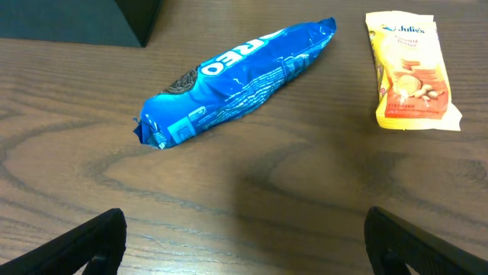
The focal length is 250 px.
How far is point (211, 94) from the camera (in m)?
0.190
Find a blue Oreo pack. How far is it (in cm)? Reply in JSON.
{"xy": [223, 90], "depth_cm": 19.2}
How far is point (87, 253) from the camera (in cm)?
7.6
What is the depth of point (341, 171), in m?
0.198
